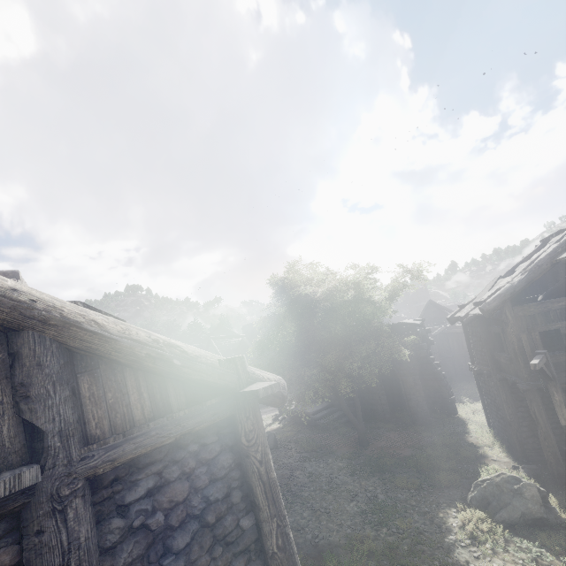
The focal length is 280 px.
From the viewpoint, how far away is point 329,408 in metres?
22.7

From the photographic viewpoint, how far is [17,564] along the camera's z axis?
242cm

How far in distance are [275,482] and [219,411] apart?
1.44 m

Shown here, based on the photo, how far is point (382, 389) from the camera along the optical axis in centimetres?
2088

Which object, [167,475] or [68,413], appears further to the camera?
[167,475]

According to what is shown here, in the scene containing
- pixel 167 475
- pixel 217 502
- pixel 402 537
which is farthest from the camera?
pixel 402 537

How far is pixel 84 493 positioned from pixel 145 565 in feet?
3.54

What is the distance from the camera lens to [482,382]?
49.8 feet

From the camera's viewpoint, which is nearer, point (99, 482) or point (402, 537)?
point (99, 482)

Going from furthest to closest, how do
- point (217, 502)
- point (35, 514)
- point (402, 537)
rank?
point (402, 537)
point (217, 502)
point (35, 514)

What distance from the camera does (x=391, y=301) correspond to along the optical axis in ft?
53.3

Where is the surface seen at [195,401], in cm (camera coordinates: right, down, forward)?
(-124, 168, 402)

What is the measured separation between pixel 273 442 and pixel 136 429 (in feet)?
54.4

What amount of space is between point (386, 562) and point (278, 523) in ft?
22.6

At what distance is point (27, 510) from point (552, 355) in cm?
1524

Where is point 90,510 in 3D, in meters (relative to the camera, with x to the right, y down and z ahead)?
(-1.90, 2.25, 2.80)

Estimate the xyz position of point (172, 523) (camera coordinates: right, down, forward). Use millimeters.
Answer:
(-1295, 2802, 3303)

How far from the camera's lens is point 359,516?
405 inches

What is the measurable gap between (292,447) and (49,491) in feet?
55.6

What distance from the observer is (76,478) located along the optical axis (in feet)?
9.06

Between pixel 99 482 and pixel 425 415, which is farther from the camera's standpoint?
pixel 425 415

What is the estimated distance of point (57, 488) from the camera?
8.58 feet

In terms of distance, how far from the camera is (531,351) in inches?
441
